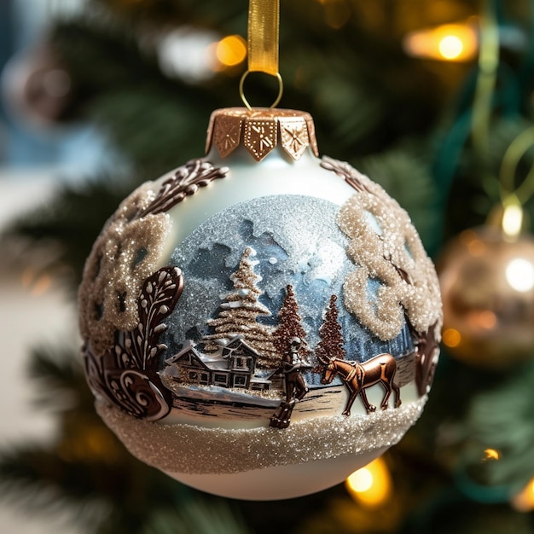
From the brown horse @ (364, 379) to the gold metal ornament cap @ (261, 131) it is 2.4 inches.
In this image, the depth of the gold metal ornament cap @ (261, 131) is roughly 11.9 inches.
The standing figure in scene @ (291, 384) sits 11.0 inches from the camera.
